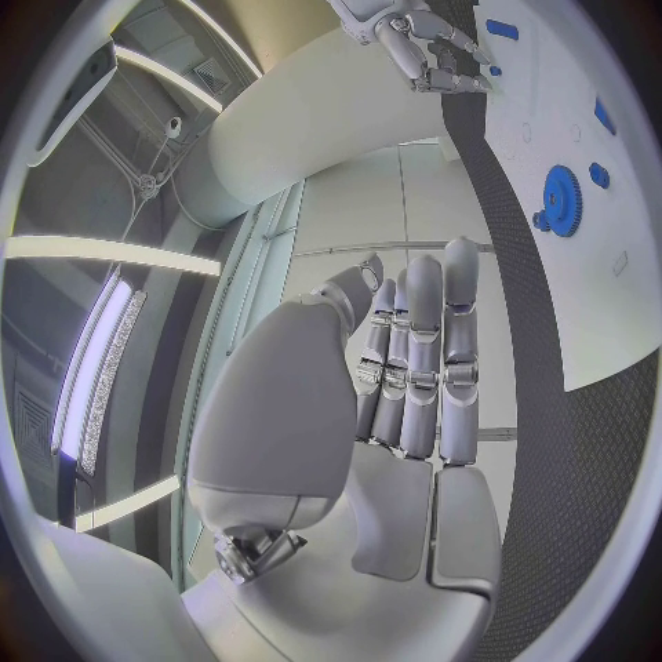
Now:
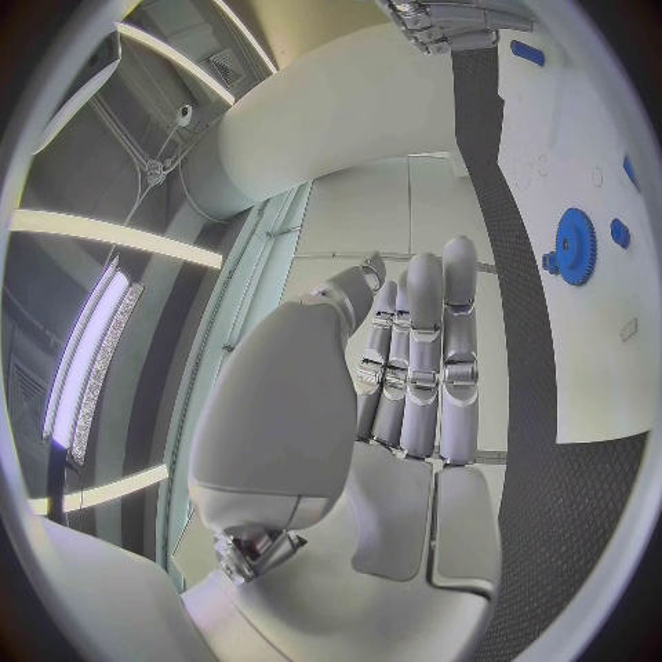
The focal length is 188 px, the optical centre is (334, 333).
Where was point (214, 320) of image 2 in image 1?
[216, 328]
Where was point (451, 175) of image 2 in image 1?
[442, 160]
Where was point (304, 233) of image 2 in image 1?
[300, 233]
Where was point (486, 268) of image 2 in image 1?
[483, 248]
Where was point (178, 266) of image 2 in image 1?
[177, 277]
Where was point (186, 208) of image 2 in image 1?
[181, 219]
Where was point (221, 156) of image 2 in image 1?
[213, 164]
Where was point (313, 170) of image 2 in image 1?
[305, 168]
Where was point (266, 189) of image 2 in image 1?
[260, 193]
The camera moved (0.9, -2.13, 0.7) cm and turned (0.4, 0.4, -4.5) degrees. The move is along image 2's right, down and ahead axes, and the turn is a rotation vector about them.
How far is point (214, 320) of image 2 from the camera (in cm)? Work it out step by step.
Match in image 1: (216, 328)
Lens distortion: too large to triangulate
Depth: about 158.1 cm
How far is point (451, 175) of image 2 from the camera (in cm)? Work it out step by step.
Match in image 1: (442, 160)
Lens distortion: too large to triangulate
Depth: about 111.1 cm
